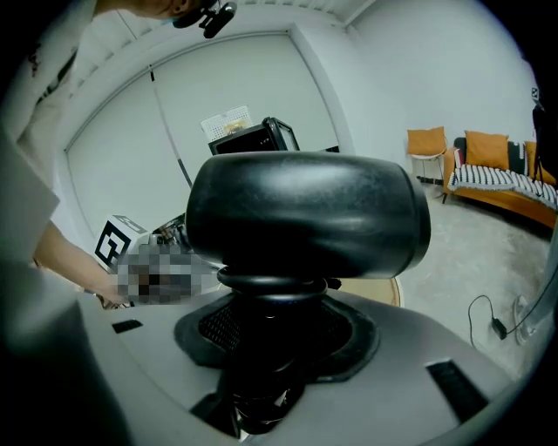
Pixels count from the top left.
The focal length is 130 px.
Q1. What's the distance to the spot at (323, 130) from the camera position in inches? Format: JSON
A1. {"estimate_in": 52.4}

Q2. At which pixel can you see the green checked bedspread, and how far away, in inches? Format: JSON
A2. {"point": null, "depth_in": null}

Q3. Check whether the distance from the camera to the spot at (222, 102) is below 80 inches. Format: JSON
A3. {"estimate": true}

